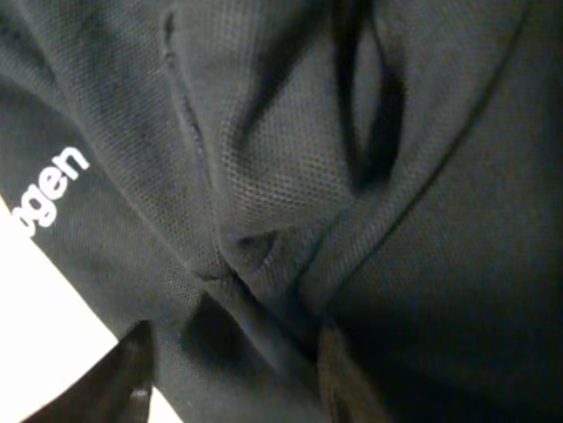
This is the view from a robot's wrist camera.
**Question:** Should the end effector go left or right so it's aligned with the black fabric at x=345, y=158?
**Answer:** The black fabric at x=345, y=158? right.

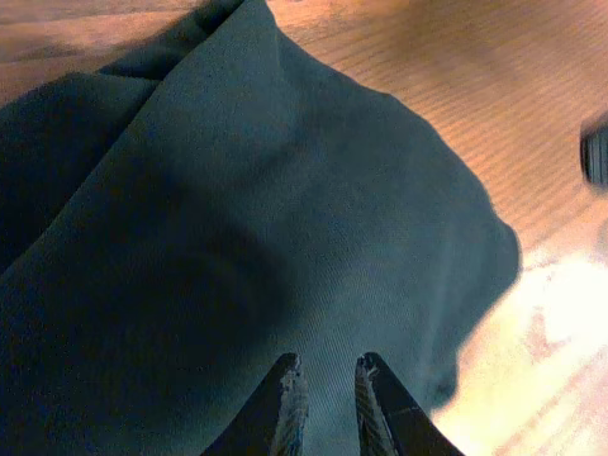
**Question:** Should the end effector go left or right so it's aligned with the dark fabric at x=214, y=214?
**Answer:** The dark fabric at x=214, y=214? left.

